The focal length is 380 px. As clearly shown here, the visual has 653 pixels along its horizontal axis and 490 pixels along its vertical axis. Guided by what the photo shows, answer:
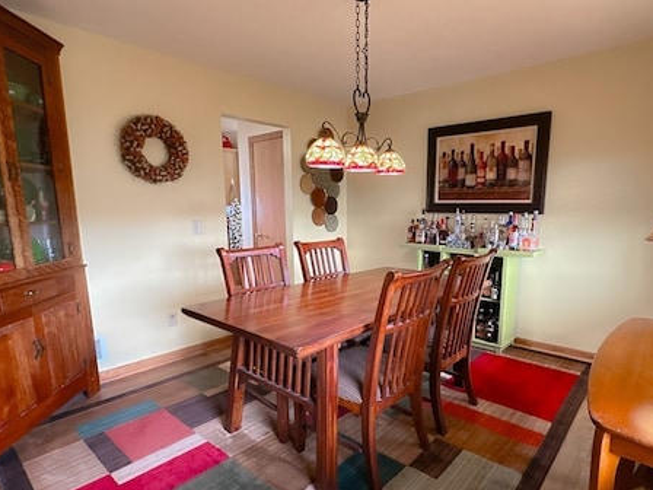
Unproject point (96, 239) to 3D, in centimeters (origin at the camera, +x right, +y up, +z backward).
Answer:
(-155, 2, -274)

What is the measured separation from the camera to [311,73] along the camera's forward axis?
10.8ft

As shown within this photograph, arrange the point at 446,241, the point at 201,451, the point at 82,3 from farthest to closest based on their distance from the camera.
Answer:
the point at 446,241, the point at 82,3, the point at 201,451

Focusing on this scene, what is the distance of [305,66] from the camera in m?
3.12

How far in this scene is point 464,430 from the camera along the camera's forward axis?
1.95m

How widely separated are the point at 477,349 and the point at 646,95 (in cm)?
219

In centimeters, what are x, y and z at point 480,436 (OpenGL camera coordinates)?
(83, -103, -189)

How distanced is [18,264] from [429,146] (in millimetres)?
3157

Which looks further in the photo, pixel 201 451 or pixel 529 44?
pixel 529 44

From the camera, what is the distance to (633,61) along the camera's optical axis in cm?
249

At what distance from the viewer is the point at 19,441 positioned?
2.06m

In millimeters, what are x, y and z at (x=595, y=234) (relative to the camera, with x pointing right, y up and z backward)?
(2052, 77, -2693)

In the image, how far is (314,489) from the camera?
158 centimetres

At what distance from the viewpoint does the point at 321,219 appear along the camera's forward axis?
4.16m

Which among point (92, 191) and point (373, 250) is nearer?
point (92, 191)

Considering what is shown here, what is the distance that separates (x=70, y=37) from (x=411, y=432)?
10.3ft

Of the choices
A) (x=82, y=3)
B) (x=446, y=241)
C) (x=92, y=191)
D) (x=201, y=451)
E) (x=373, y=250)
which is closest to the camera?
(x=201, y=451)

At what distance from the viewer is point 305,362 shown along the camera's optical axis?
161 cm

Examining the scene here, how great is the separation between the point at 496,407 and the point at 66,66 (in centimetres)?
340

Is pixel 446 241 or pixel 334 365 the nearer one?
pixel 334 365

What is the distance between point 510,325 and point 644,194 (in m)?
1.36

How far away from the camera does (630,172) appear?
2.53m

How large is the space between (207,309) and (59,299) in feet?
3.60
